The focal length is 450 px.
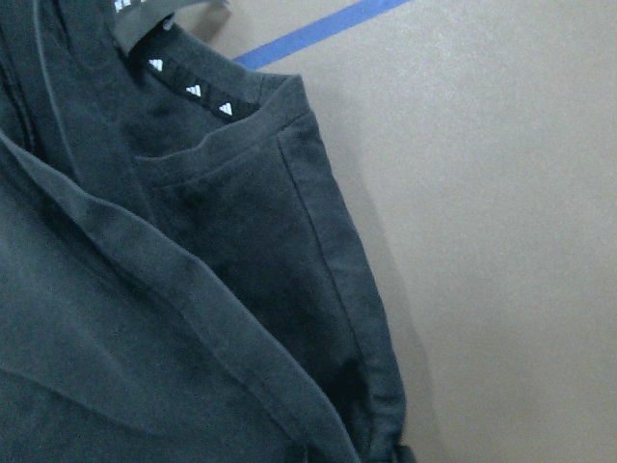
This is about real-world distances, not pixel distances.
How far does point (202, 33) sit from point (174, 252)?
10.6 centimetres

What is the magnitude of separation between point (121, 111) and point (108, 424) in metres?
0.130

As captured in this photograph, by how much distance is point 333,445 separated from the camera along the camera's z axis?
0.497 feet

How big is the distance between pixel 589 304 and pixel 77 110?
0.216 metres

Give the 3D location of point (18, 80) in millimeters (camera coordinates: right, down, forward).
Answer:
(-136, -70, 208)

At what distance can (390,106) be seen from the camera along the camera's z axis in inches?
7.15

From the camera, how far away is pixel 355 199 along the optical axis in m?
0.178

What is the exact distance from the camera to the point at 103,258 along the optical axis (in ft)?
0.581

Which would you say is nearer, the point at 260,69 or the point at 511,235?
the point at 511,235

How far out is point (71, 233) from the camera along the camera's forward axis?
0.181 m

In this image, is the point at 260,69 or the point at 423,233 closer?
the point at 423,233

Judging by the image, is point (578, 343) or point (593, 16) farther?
point (593, 16)

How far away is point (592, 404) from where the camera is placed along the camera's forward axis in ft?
0.479

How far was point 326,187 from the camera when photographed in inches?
6.68

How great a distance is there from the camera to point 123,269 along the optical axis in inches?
6.89

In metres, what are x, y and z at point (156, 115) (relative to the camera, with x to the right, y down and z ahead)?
(-0.067, -0.051, 0.196)

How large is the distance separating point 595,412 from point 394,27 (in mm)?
162

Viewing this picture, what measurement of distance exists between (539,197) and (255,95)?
0.385 ft

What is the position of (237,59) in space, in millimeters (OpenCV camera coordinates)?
(-32, -77, 200)

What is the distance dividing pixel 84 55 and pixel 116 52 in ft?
0.053

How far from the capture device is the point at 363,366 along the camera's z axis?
15.7cm
